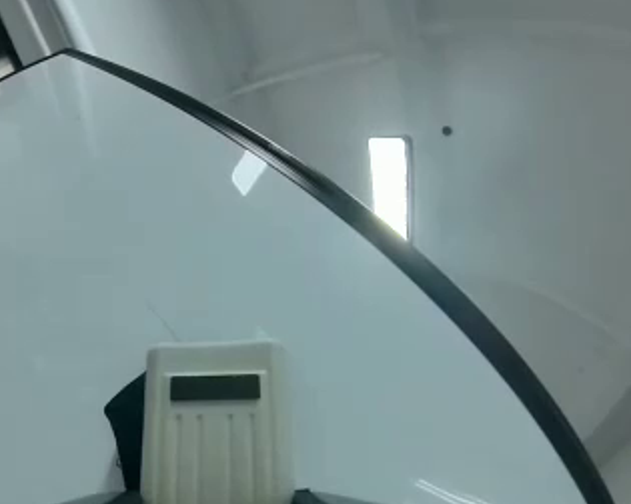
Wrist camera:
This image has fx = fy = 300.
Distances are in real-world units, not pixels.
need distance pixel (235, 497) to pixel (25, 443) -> Looks like 10.1cm.
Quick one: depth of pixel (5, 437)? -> Estimated at 6.8cm.
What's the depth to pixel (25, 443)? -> I'd estimate 7.1cm.
